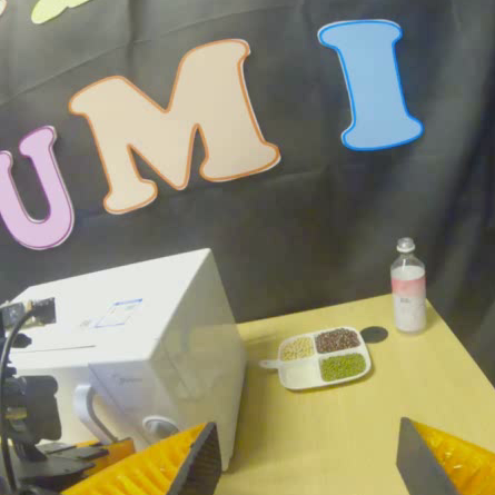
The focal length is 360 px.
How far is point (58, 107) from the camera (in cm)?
51.3
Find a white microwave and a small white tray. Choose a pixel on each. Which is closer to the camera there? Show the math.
White microwave: at (137, 350), depth ≈ 31.0 cm
Small white tray: at (299, 369), depth ≈ 59.2 cm
Comparison: 31.0 < 59.2
Closer: white microwave
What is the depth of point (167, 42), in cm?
47.7
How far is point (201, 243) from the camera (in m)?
0.694
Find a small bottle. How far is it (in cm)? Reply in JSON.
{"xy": [408, 273], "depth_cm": 57.4}
